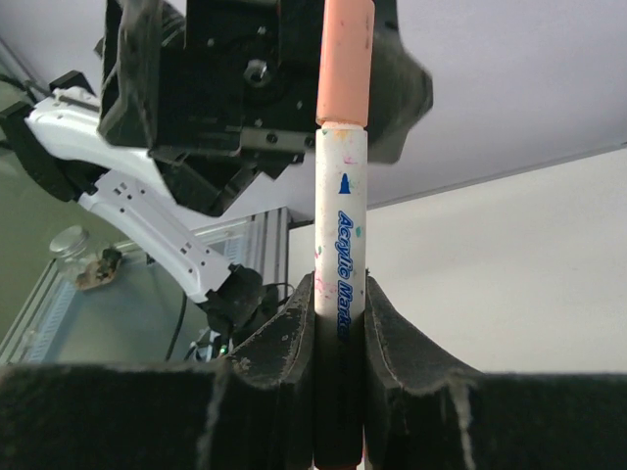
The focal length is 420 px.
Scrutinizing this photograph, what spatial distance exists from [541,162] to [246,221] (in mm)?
620

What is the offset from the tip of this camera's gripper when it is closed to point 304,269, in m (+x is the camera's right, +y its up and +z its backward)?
(-0.025, -0.045, -0.614)

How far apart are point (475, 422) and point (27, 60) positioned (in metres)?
0.851

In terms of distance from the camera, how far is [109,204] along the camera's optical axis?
0.509m

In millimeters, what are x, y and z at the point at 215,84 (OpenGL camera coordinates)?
(-47, 72, -207)

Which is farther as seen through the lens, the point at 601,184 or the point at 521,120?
the point at 521,120

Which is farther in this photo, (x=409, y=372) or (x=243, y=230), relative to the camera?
(x=243, y=230)

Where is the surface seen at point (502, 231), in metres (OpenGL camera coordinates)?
(0.315, 0.006, -0.683)

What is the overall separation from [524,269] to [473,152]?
0.940 ft

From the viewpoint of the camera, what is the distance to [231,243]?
87.2cm

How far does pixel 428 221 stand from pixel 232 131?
1.957ft

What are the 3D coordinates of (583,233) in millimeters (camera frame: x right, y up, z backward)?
(424, 2, -630)

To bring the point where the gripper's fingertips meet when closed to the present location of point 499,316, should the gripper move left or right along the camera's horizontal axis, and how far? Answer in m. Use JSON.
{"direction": "right", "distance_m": 0.253}

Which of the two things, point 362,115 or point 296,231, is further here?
point 296,231

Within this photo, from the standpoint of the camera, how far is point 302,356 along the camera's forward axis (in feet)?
0.266

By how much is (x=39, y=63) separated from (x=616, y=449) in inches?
33.54

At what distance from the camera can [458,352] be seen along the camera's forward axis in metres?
0.561

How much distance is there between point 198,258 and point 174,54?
387 millimetres

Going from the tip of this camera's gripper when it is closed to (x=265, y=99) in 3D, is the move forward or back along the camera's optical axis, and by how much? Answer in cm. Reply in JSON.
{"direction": "forward", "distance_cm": 6.8}

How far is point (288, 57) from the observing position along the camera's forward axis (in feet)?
0.704

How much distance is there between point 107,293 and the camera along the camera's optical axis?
87.9cm

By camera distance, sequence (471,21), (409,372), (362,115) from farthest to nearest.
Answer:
(471,21)
(362,115)
(409,372)

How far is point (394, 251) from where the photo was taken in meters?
0.727

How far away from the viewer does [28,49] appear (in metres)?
0.679

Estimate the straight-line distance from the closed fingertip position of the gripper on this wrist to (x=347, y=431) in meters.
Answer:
0.058

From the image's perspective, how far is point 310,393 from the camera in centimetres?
8.5

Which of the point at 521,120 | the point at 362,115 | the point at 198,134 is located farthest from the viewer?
the point at 521,120
